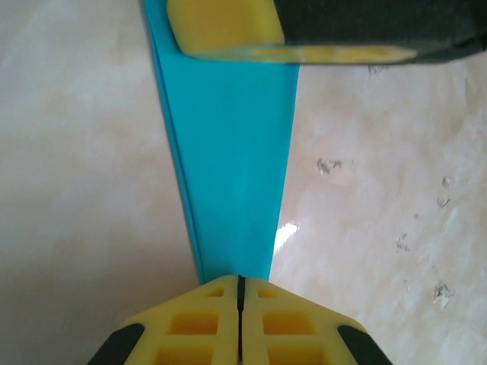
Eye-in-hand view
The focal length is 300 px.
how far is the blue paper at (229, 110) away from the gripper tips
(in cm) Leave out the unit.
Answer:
5.9
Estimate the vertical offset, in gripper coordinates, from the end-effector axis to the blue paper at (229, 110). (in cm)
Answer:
5.1 up
